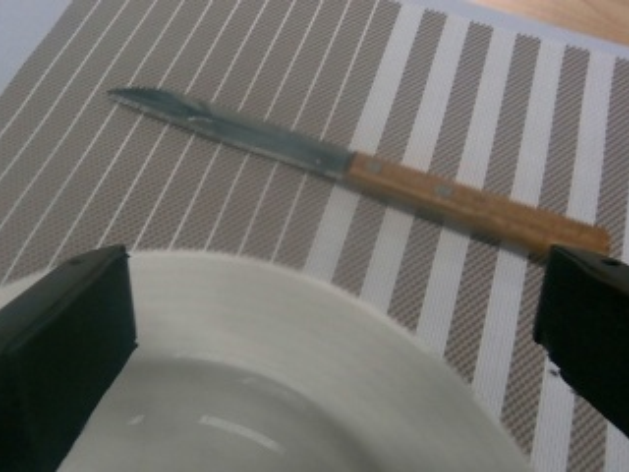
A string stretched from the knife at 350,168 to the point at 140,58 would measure 112 mm.
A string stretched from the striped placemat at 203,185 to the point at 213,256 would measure 58 mm.
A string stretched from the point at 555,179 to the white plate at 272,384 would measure 142 mm.
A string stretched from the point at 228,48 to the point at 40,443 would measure 180 mm.
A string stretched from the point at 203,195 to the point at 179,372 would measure 73 mm.
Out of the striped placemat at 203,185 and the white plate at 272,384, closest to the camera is the white plate.
